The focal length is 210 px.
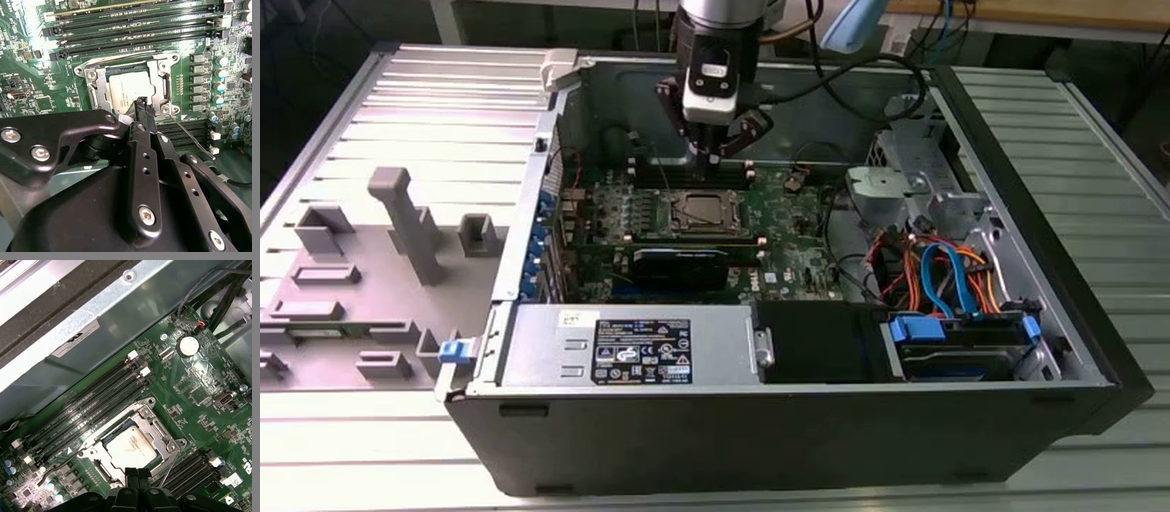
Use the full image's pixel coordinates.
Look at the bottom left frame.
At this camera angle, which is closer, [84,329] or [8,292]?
[84,329]

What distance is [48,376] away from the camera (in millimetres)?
142

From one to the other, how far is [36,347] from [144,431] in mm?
162

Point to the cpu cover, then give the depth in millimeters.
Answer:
(158, 432), 216 millimeters

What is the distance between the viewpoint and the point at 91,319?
0.074 meters

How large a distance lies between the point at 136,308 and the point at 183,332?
0.340 ft

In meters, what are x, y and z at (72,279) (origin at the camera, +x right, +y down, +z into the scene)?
(-0.019, -0.037, 0.072)

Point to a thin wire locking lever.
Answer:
(170,466)

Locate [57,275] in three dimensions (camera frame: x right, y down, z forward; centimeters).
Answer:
(-8.1, -13.2, 24.5)

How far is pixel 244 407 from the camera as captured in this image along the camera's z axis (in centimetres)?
22.3

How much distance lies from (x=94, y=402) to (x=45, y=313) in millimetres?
154

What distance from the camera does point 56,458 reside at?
0.221 meters

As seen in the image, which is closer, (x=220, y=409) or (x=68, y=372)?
(x=68, y=372)

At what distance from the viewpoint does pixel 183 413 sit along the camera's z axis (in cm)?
22.2

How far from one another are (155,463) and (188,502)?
128mm

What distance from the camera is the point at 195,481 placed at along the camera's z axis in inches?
8.54

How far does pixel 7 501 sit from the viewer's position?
8.71 inches

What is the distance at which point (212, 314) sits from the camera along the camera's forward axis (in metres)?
0.234

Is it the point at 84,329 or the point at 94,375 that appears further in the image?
the point at 94,375
